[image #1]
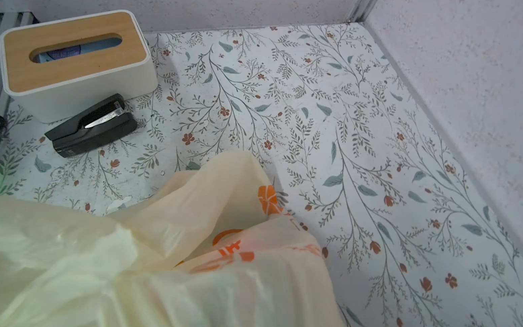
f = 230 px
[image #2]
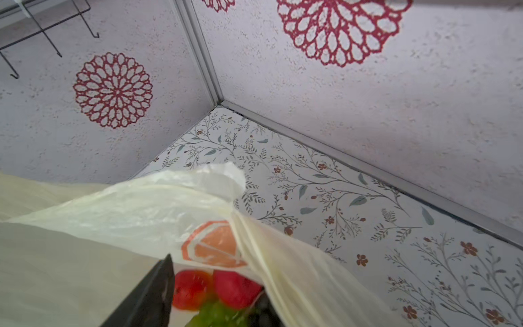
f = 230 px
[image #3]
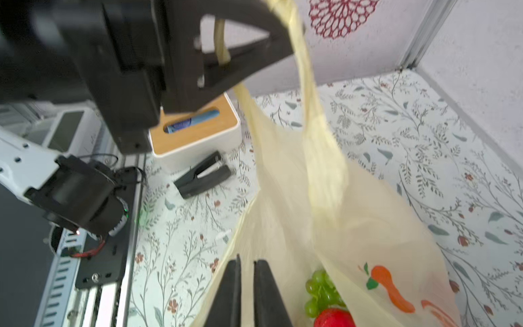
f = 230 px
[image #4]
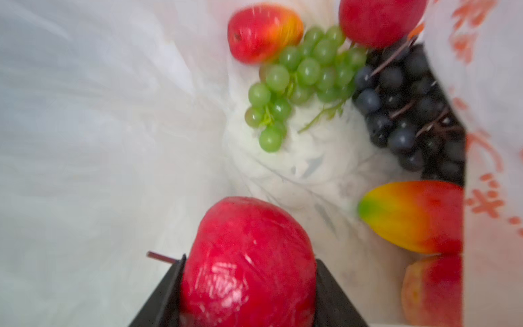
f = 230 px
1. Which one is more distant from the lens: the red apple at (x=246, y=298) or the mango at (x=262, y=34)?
mango
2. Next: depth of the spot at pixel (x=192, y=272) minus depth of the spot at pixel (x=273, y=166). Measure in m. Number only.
-0.121
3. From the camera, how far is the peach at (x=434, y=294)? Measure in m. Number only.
0.149
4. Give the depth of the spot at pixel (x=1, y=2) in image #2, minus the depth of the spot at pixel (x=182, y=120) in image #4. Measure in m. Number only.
0.119
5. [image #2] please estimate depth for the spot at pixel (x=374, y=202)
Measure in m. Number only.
0.417
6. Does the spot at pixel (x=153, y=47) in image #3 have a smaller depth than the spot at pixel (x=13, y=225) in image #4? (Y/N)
Y
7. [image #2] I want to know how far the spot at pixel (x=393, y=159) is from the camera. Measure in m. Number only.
0.448
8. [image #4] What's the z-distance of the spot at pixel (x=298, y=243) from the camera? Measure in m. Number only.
0.081
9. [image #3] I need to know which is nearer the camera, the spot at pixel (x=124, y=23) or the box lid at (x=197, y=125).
spot at pixel (x=124, y=23)
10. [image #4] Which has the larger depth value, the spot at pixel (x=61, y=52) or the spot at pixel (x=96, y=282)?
spot at pixel (x=61, y=52)
